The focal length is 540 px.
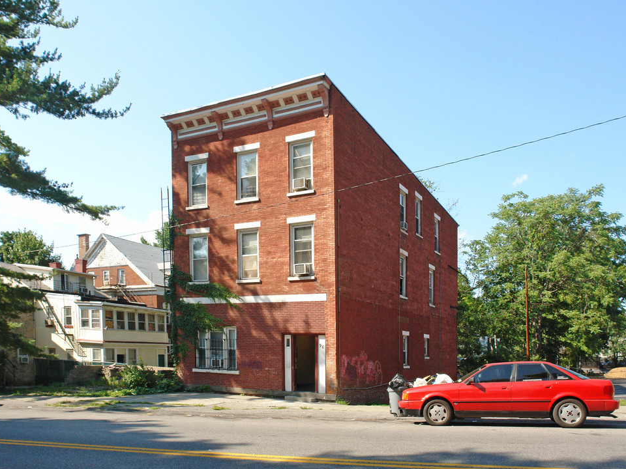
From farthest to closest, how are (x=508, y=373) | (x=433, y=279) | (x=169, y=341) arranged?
1. (x=169, y=341)
2. (x=433, y=279)
3. (x=508, y=373)

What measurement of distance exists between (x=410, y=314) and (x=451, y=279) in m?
9.45

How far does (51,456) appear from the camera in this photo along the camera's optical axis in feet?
28.9

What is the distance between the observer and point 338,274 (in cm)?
1928

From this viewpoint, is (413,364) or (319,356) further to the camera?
(413,364)

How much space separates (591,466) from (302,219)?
1363cm

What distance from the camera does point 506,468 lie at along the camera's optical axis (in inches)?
297

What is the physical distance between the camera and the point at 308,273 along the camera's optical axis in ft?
64.1

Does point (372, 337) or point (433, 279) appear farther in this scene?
point (433, 279)

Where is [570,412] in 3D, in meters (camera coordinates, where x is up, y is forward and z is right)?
(-3.89, 11.82, 5.65)

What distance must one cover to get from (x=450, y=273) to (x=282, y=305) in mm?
18107

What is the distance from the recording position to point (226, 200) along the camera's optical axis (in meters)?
21.9

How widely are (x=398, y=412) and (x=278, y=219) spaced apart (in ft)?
29.5

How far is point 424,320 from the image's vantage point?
2911 centimetres

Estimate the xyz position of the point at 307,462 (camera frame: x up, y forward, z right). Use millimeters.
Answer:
(-3403, 8024, -83)

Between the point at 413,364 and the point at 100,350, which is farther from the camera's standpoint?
the point at 100,350

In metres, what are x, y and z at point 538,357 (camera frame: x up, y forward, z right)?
(-9.92, 43.56, 18.19)

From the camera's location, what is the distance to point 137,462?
8.21 metres

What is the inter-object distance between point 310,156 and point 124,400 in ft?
36.0

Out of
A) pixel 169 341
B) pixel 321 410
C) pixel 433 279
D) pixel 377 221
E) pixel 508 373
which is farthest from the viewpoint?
pixel 169 341

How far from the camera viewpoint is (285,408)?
666 inches

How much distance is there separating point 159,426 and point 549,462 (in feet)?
27.0

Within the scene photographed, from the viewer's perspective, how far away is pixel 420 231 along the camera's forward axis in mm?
29252
